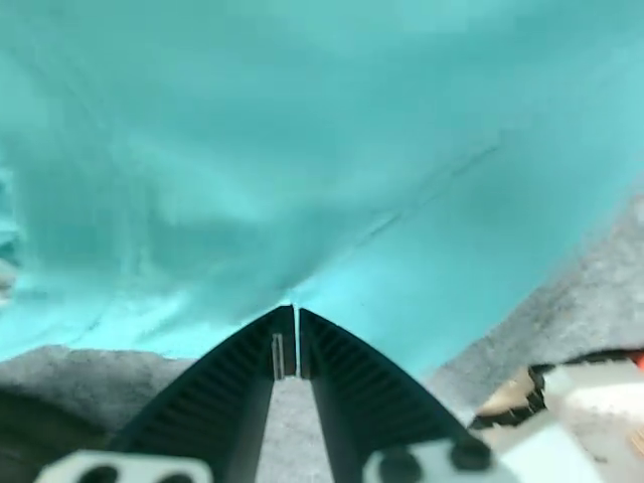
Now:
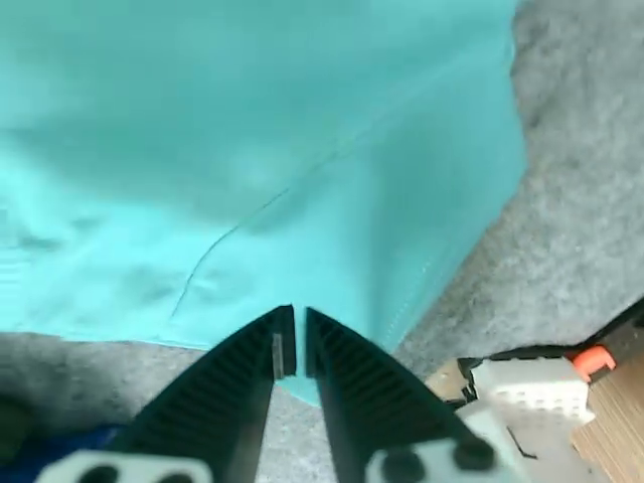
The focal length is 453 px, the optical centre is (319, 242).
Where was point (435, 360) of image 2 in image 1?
[512, 367]
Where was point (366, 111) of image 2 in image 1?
[499, 112]
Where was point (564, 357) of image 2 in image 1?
[629, 360]
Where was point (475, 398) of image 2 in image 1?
[543, 405]
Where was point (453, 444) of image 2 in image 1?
on the gripper
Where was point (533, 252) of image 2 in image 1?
[624, 256]
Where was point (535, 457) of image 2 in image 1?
[606, 461]
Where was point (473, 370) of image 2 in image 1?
[546, 376]
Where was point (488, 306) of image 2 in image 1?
[571, 311]
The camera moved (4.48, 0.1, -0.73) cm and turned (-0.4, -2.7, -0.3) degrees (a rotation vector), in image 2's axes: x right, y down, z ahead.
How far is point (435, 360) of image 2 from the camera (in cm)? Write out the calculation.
Match in image 1: (512, 367)
Lens distortion: small
Without the rotation = (512, 367) rotated by (0.4, 2.7, 0.3) degrees = (537, 367)
Disparity in x = 537 - 435 = 102 px
Pixels from centre = 537 - 319 = 218 px
Depth = (focal length · move right - pixels from centre · move ahead) / disparity = (453 · 4.48 - 218 · (-0.73)) / 102 = (2029.44 - (-159.14)) / 102 = 2188.58 / 102 = 21.5 cm
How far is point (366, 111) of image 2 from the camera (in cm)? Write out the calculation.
Match in image 1: (499, 112)
Lens distortion: small
Without the rotation = (499, 112) rotated by (0.4, 2.7, 0.3) degrees = (525, 107)
Disparity in x = 525 - 366 = 159 px
Pixels from centre = 525 - 319 = 206 px
Depth = (focal length · move right - pixels from centre · move ahead) / disparity = (453 · 4.48 - 206 · (-0.73)) / 159 = (2029.44 - (-150.38)) / 159 = 2179.82 / 159 = 13.7 cm
